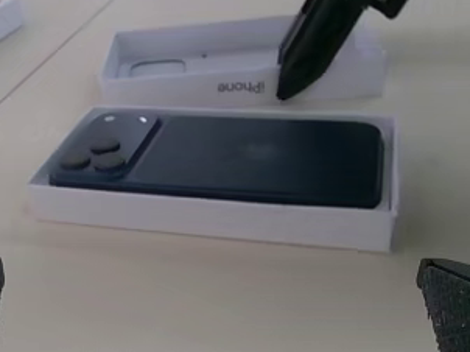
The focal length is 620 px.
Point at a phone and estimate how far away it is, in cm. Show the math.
Position in the image: (178, 156)
Edges: (62, 151), (384, 165)
Size in the image = √((384 − 62)² + (165 − 151)²) = 322 px
True size ≈ 15.8 cm
Depth = focal length × true size ÷ size in the image = 620 × 15.8 ÷ 322 = 30.4 cm
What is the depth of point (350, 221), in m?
0.258
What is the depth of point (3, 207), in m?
0.323
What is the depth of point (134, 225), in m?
0.292
